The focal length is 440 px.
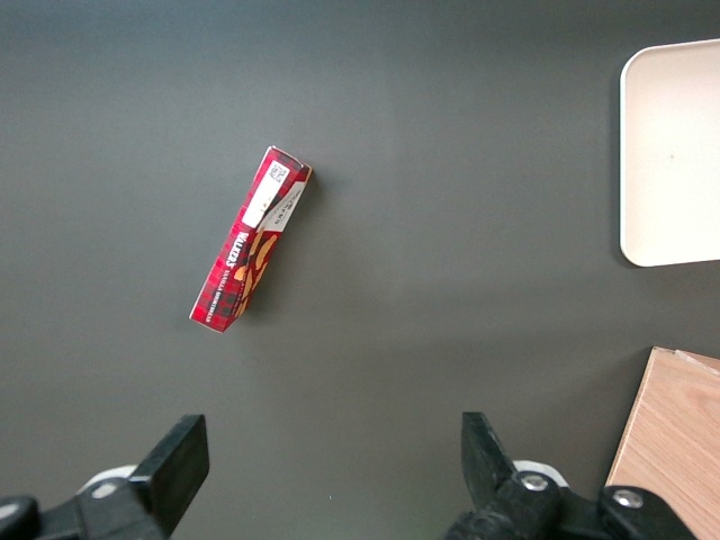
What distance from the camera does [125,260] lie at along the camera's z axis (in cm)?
57.5

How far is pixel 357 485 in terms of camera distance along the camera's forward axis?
2.074 feet

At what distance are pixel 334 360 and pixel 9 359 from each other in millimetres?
439

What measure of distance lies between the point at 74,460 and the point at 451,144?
0.682 m

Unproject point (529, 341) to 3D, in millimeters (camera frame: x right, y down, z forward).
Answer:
(226, 89, 593)

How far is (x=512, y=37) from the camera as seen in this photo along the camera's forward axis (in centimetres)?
52.7

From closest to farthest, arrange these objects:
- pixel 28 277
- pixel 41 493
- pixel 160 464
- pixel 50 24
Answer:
pixel 160 464
pixel 50 24
pixel 28 277
pixel 41 493

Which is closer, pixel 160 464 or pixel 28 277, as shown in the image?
pixel 160 464

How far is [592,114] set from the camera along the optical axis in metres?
0.542

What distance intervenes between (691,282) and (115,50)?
798 mm

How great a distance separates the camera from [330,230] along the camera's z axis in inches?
22.41

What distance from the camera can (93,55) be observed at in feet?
1.743

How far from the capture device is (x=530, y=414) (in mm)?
612

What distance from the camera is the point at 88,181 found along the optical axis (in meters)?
0.559

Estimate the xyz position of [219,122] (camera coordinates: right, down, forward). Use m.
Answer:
(-0.179, -0.193, 0.544)

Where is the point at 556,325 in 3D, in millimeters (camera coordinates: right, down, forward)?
(261, 67, 588)

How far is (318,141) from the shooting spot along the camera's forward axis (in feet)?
1.801

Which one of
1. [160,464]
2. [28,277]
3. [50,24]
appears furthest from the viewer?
[28,277]

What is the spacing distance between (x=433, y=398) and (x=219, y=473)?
0.327 metres

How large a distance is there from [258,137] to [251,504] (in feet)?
1.697

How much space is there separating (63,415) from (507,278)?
2.110 feet

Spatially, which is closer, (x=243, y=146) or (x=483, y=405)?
(x=243, y=146)

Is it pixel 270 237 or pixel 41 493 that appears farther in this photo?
pixel 41 493
